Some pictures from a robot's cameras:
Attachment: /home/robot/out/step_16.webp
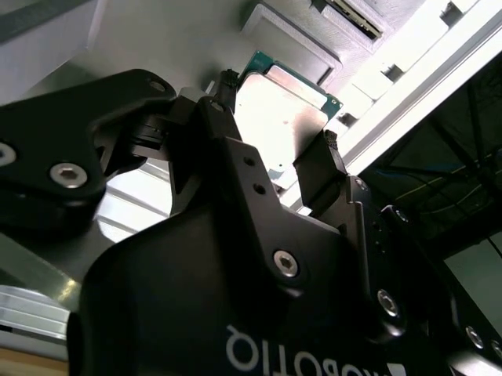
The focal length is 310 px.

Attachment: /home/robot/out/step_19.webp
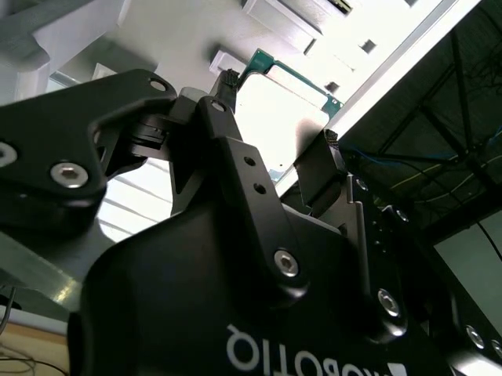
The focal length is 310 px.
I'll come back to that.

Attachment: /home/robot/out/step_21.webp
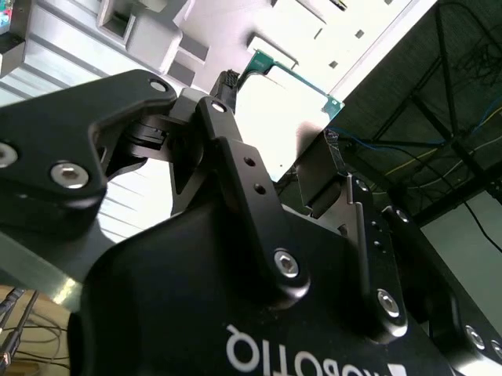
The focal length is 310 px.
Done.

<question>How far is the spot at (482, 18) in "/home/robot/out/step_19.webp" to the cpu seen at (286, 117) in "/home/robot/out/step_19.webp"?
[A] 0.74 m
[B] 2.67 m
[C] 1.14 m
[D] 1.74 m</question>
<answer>C</answer>
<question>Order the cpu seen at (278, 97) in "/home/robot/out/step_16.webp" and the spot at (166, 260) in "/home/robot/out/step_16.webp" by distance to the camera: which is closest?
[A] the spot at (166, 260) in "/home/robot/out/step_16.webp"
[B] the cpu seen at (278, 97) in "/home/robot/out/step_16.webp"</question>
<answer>A</answer>
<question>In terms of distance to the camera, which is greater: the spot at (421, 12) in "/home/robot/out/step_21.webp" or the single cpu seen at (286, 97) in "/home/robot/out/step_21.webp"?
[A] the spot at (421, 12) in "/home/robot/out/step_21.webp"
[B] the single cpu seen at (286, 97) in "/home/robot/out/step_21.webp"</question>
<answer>A</answer>
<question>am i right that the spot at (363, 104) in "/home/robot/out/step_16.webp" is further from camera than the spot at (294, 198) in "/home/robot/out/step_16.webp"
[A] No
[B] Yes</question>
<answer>A</answer>
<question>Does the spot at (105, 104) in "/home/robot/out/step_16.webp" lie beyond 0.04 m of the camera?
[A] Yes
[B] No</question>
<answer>A</answer>
